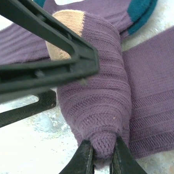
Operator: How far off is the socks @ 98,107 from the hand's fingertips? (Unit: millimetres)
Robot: My estimate: 23 millimetres.
